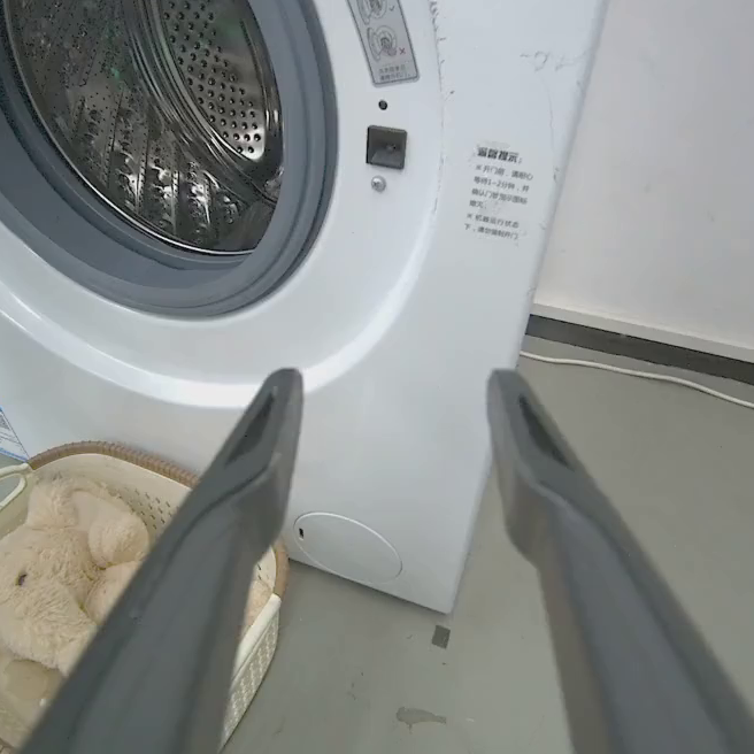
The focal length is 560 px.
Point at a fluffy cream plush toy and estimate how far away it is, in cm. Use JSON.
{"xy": [56, 569], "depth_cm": 46.5}
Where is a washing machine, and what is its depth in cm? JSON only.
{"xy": [184, 159], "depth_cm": 46.6}
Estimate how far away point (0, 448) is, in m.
0.687
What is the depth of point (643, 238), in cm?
80.2
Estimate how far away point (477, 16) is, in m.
0.246
